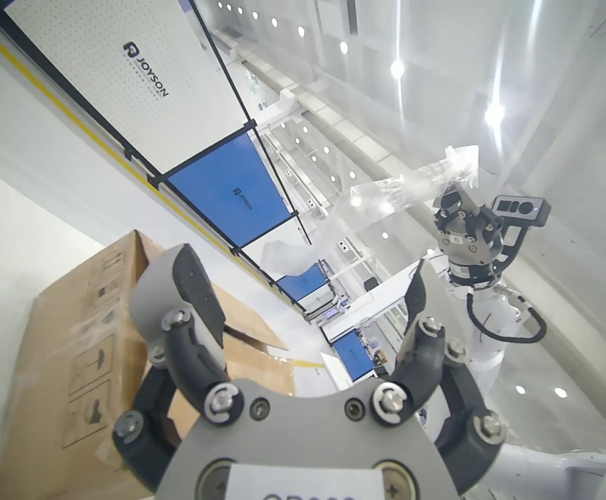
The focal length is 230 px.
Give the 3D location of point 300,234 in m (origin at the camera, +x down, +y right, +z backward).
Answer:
(-0.249, -0.132, -3.675)

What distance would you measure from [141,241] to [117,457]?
203 mm

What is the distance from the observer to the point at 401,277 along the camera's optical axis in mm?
7005

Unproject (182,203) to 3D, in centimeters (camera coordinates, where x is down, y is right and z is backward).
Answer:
(-51.5, -140.5, -248.2)

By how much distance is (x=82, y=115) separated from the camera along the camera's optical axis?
1.539 m

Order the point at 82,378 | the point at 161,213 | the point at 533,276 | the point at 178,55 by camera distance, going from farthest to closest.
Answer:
1. the point at 533,276
2. the point at 161,213
3. the point at 178,55
4. the point at 82,378

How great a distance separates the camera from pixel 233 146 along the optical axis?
7.251 ft

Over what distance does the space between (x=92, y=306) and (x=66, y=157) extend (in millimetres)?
1671

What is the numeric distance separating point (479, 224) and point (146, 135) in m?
2.363

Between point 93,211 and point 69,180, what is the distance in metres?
0.201

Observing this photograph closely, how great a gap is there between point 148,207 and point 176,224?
321mm

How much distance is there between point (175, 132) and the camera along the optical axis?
1886 millimetres

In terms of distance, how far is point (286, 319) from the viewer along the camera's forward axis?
4.014m

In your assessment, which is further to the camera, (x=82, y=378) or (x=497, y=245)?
(x=497, y=245)

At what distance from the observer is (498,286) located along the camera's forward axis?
301 millimetres

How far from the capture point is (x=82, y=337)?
0.613 feet

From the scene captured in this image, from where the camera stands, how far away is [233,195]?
8.543 feet

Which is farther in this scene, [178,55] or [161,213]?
[161,213]

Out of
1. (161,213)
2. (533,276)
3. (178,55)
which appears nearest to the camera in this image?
(178,55)

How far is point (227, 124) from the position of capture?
203.7cm

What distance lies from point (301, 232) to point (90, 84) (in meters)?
2.762

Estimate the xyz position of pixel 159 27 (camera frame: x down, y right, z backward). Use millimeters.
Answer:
(-1489, -1005, -1374)
